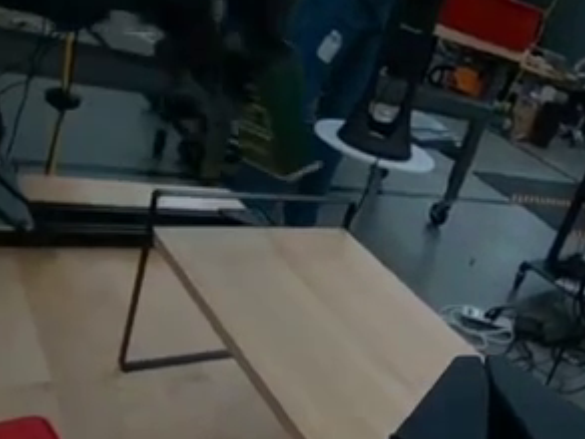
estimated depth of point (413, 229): 3.29 metres
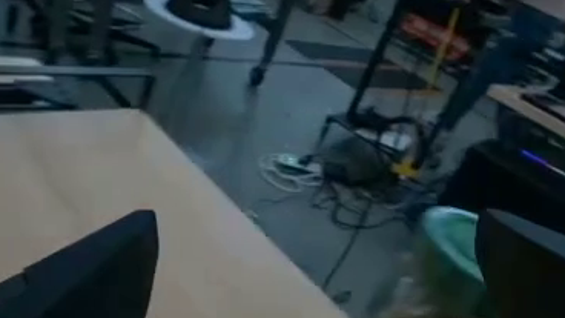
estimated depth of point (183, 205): 0.30 metres
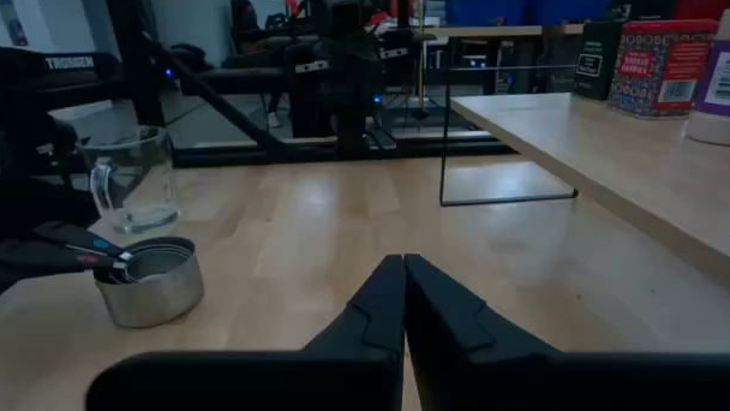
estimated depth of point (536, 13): 2.41 metres
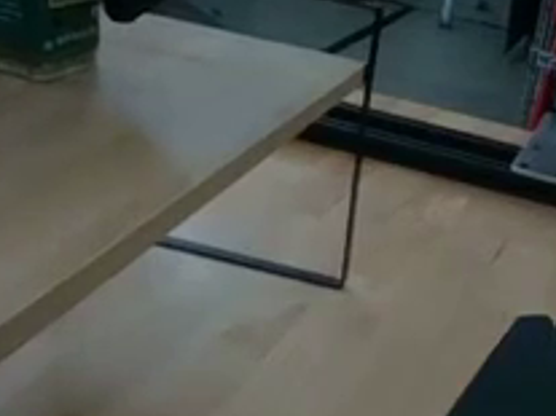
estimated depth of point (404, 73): 3.75 metres
